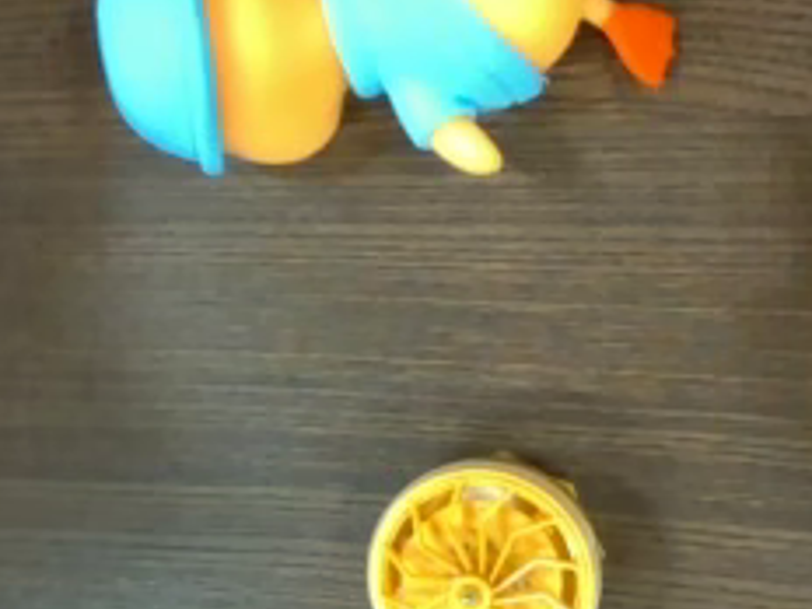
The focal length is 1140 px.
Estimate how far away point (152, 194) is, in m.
0.276
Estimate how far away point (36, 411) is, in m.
0.287
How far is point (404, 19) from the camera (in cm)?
22.2
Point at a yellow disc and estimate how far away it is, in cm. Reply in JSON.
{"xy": [484, 544], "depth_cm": 24.7}
